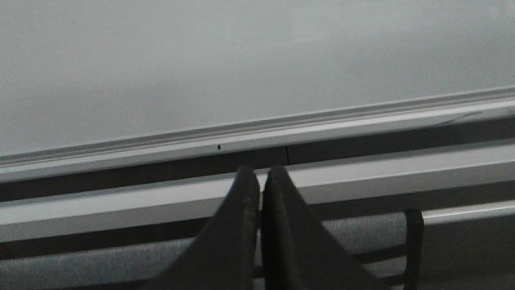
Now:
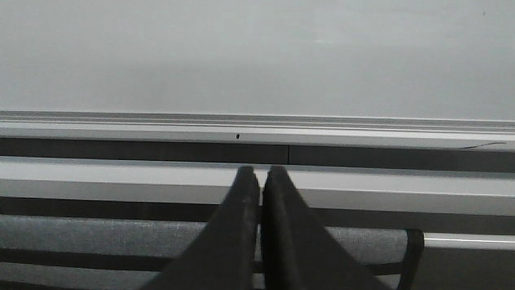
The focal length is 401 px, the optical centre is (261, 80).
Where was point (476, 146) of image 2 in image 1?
[453, 120]
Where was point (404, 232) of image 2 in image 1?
[402, 214]
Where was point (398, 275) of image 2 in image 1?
[404, 257]
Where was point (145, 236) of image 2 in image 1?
[148, 259]
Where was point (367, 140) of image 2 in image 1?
[347, 130]
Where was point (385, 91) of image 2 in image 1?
[362, 78]
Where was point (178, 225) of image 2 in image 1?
[178, 243]
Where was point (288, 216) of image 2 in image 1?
on the gripper
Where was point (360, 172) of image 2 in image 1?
[348, 162]
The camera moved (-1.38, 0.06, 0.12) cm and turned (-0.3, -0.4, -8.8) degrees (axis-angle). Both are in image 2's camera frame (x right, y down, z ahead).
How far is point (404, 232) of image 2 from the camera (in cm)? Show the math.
In image 1: (402, 214)
Lens distortion: small
Corrected for the turn = (402, 214) rotated by (0.3, 0.4, 8.8) degrees = (383, 232)
Parallax in x = 383 − 404 = -21 px
Pixels from centre = 383 − 261 = 122 px
Depth = (focal length × move right − pixels from centre × move ahead) / parallax = (401 × (-1.38) − 122 × 0.12) / (-21) = (-553.38 − 14.64) / (-21) = -568.02 / (-21) = 27.0 cm
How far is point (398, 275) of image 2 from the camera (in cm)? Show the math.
In image 1: (404, 257)
Lens distortion: small
Corrected for the turn = (404, 257) rotated by (0.3, 0.4, 8.8) degrees = (378, 275)
Parallax in x = 378 − 398 = -20 px
Pixels from centre = 378 − 261 = 117 px
Depth = (focal length × move right − pixels from centre × move ahead) / parallax = (401 × (-1.38) − 117 × 0.12) / (-20) = (-553.38 − 14.04) / (-20) = -567.42 / (-20) = 28.4 cm
